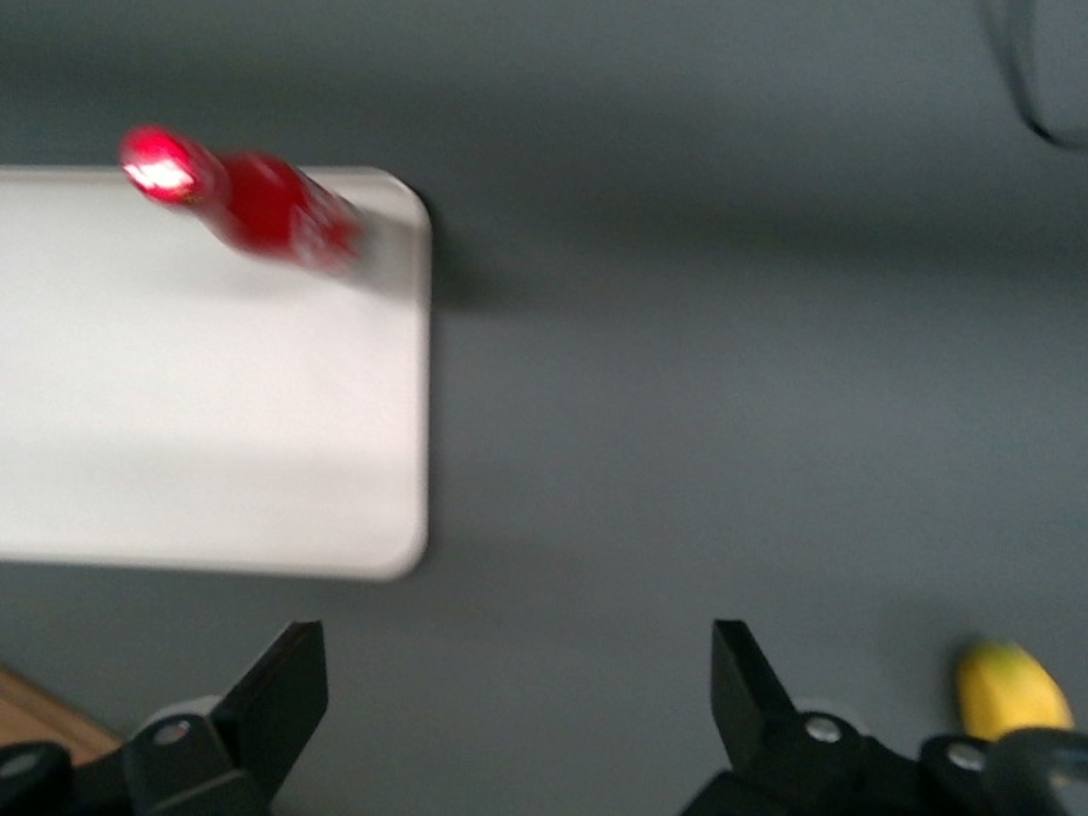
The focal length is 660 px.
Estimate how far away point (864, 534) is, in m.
0.434
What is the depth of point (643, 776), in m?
0.456
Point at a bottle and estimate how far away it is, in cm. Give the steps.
Location: (259, 203)
Edge pixels: (228, 243), (252, 151)
Apparent size = √((252 − 228)² + (243 − 151)²) = 95 px
Physical size ≈ 4.3 cm
Distance from the camera = focal length × physical size / apparent size = 660 × 4.3 / 95 = 29.9 cm
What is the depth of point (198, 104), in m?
0.424
